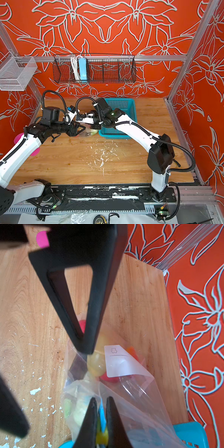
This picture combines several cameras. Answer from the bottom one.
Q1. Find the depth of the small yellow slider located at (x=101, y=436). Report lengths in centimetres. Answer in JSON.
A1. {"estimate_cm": 7.9}

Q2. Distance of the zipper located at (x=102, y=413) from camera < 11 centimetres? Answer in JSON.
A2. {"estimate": true}

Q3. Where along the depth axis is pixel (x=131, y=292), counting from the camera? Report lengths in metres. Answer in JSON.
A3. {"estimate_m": 0.482}

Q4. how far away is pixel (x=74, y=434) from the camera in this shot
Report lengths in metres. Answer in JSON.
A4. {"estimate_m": 0.174}

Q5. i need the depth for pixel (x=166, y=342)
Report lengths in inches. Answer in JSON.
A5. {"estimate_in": 19.9}

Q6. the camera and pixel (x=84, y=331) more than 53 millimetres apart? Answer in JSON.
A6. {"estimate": true}

